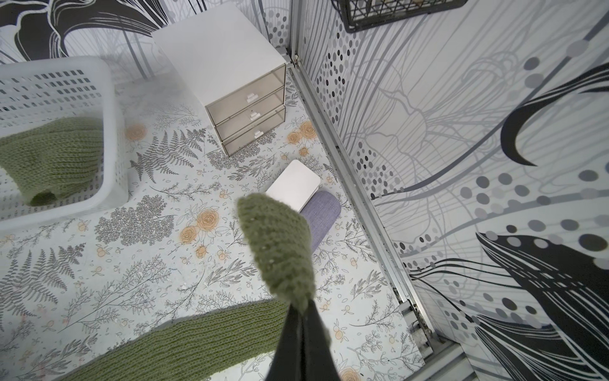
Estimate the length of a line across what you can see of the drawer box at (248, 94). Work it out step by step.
Physical size ≈ 14.7 cm
Opposite edges: (210, 116), (285, 75)
Size in the image = √((285 - 210)² + (116 - 75)²) = 85 px
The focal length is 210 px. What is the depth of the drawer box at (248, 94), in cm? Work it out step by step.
Depth = focal length · physical size / size in the image = 210 · 14.7 / 85 = 36.3 cm
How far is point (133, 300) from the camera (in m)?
0.353
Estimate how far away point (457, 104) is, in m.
0.255
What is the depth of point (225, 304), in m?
0.365
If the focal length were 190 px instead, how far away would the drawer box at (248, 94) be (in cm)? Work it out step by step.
Depth = focal length · physical size / size in the image = 190 · 14.7 / 85 = 32.9 cm
